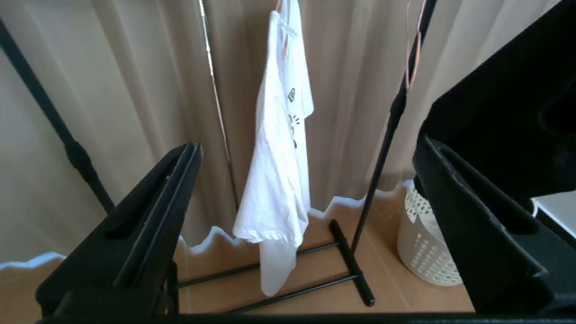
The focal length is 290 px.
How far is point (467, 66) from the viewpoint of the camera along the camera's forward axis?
3.402 feet

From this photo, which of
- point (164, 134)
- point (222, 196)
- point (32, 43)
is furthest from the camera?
point (222, 196)

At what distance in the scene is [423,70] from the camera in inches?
39.81

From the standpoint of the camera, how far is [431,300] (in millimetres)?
1193

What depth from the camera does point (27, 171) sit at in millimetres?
885

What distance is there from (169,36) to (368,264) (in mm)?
1172

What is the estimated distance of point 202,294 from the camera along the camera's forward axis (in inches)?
47.60

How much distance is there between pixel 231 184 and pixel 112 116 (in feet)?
1.667

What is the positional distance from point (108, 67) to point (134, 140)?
0.245 m

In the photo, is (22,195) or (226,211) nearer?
(22,195)

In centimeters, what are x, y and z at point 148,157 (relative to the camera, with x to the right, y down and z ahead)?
(-45.3, -1.0, 95.1)

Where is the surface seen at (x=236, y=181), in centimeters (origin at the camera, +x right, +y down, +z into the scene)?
(-20.4, 8.2, 118.9)

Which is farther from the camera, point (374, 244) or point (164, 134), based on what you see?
point (374, 244)

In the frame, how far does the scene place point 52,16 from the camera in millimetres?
620

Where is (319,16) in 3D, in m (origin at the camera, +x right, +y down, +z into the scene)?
(0.089, -0.388, 0.781)

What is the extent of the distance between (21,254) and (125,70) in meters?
0.985

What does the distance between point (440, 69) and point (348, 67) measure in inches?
14.12

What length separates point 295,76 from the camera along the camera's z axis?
685 mm

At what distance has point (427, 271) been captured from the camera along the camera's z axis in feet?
3.929

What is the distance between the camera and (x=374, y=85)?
39.73 inches

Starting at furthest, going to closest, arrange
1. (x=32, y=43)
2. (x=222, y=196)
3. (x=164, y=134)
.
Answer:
(x=222, y=196), (x=164, y=134), (x=32, y=43)

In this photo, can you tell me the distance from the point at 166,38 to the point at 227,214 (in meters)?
0.838
